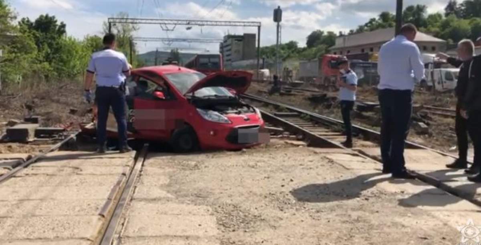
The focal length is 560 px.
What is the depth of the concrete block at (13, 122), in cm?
1388.7
